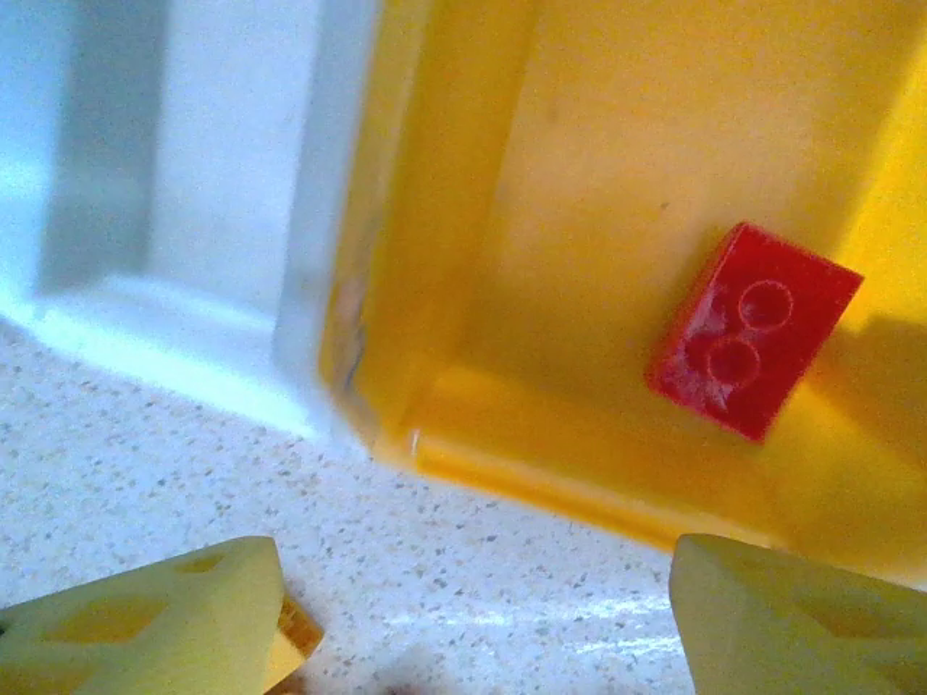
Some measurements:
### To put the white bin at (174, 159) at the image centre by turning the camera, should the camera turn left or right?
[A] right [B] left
[B] left

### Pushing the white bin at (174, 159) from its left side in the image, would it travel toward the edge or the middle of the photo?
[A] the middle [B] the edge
[A] the middle

